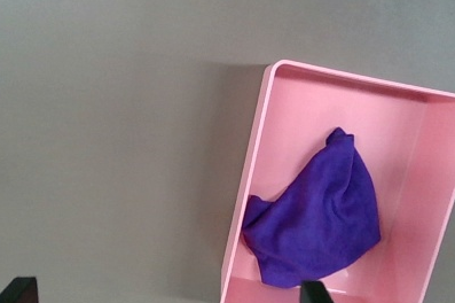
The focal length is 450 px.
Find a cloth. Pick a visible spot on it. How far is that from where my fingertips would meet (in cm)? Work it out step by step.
Where the fingertips would meet: pixel (174, 289), depth ≈ 16.4 cm
Cloth: pixel (304, 235), depth ≈ 59.0 cm
Forward = object depth - fingertip depth = 59.0 - 16.4 = 42.6 cm
Right of the fingertips ≈ 14.5 cm
Down from the fingertips ≈ 8.4 cm
Distance = sqrt(forward^2 + right^2 + down^2) = sqrt(42.6^2 + 14.5^2 + 8.4^2) = 45.8 cm
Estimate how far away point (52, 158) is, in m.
0.589
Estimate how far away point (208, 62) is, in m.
0.570
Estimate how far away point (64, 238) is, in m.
0.613
